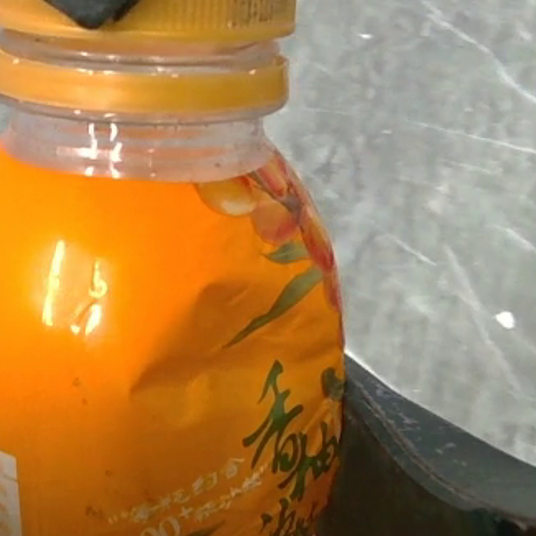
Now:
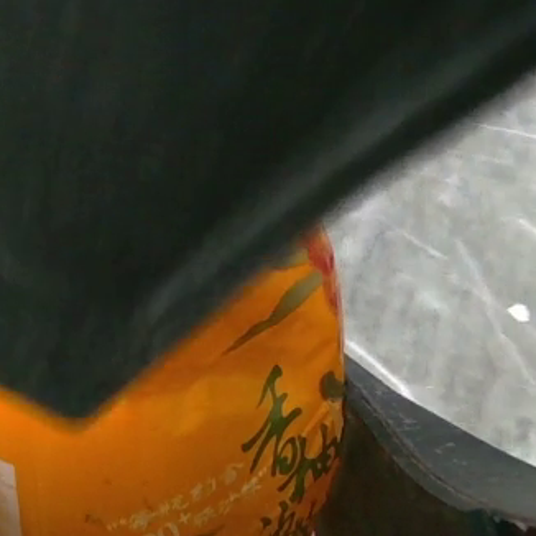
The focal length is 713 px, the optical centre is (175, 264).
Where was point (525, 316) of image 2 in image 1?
[511, 323]
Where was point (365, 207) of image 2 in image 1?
[356, 211]
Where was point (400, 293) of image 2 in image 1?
[389, 297]
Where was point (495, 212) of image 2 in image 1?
[483, 221]
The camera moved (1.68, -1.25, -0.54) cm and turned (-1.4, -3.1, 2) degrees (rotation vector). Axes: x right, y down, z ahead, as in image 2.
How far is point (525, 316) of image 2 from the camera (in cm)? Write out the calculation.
Match in image 1: (511, 323)
Lens distortion: small
Corrected for the turn = (511, 323) rotated by (1.4, 3.1, -2) degrees = (560, 294)
Shift in x = 560 - 525 = 35 px
Pixels from centre = 560 - 175 = 385 px
Depth = (focal length × move right - pixels from centre × move ahead) / shift = (713 × 1.68 - 385 × (-0.54)) / 35 = (1197.84 - (-207.9)) / 35 = 1405.74 / 35 = 40.2 cm
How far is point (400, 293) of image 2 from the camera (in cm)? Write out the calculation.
Match in image 1: (389, 297)
Lens distortion: small
Corrected for the turn = (389, 297) rotated by (1.4, 3.1, -2) degrees = (432, 272)
Shift in x = 432 - 400 = 32 px
Pixels from centre = 432 - 175 = 257 px
Depth = (focal length × move right - pixels from centre × move ahead) / shift = (713 × 1.68 - 257 × (-0.54)) / 32 = (1197.84 - (-138.78)) / 32 = 1336.62 / 32 = 41.8 cm
